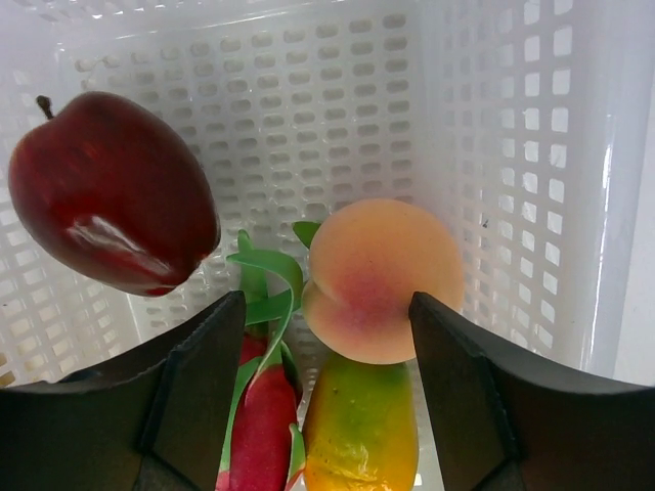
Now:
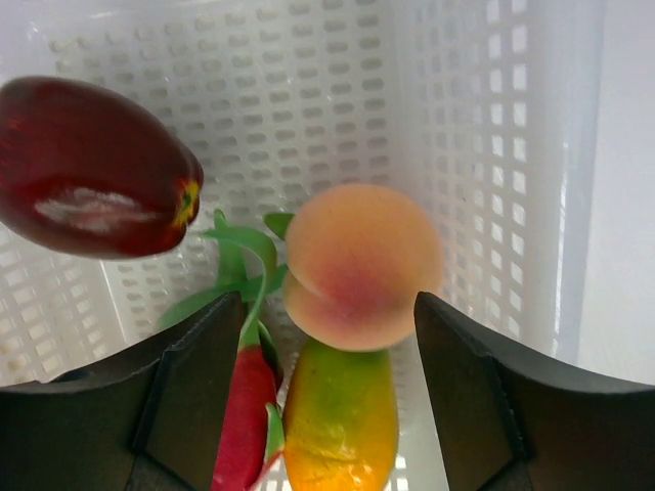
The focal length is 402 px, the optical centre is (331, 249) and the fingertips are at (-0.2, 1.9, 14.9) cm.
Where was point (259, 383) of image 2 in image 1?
[281, 402]
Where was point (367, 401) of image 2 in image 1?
[389, 422]
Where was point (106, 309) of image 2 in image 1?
[126, 323]
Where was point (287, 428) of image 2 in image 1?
[308, 447]
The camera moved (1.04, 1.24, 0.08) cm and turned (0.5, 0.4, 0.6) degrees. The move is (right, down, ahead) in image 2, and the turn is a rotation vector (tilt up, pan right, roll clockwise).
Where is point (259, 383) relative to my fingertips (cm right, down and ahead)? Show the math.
Same point in image 1: (281, 402)
Lens distortion: small
Corrected for the turn = (281, 402) rotated by (-0.5, -0.4, -0.6) degrees = (280, 407)
Parallax in y = 407 - 383 = 24 px
Pixels from centre = 407 - 249 = 158 px
Depth = (focal length * move down - pixels from centre * move ahead) / parallax = (402 * 1.24 - 158 * 0.08) / 24 = (498.48 - 12.64) / 24 = 485.84 / 24 = 20.2 cm
Right of the camera = (x - centre x) * depth / focal length = (259 - 331) * 20.2 / 402 = -3.6 cm
Down from the camera = (y - centre y) * depth / focal length = (383 - 249) * 20.2 / 402 = 6.7 cm
From the fingertips = (right, down, depth) - fingertips = (-3.6, 6.7, 20.2) - (-0.2, 1.9, 14.9) = (-3.4, 4.8, 5.3) cm
Between the fingers? no
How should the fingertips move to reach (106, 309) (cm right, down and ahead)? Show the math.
Same point in image 1: (126, 323)
Lens distortion: small
Corrected for the turn = (126, 323) rotated by (-0.5, -0.4, -0.6) degrees = (123, 329)
Parallax in y = 329 - 309 = 20 px
Pixels from centre = 329 - 249 = 80 px
Depth = (focal length * move down - pixels from centre * move ahead) / parallax = (402 * 1.24 - 80 * 0.08) / 20 = (498.48 - 6.4) / 20 = 492.08 / 20 = 24.6 cm
Right of the camera = (x - centre x) * depth / focal length = (106 - 331) * 24.6 / 402 = -13.8 cm
Down from the camera = (y - centre y) * depth / focal length = (309 - 249) * 24.6 / 402 = 3.7 cm
From the fingertips = (right, down, depth) - fingertips = (-13.8, 3.7, 24.6) - (-0.2, 1.9, 14.9) = (-13.6, 1.8, 9.7) cm
Between the fingers? no
